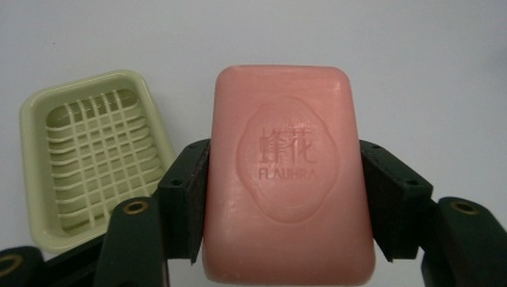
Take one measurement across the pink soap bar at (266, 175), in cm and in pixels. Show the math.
Physical size ≈ 4.8 cm
Edges: (208, 175), (362, 175)
Size in the image = 362 − 208 = 154 px
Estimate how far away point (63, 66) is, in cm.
23.6
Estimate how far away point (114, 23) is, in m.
0.27
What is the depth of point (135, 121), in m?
0.20
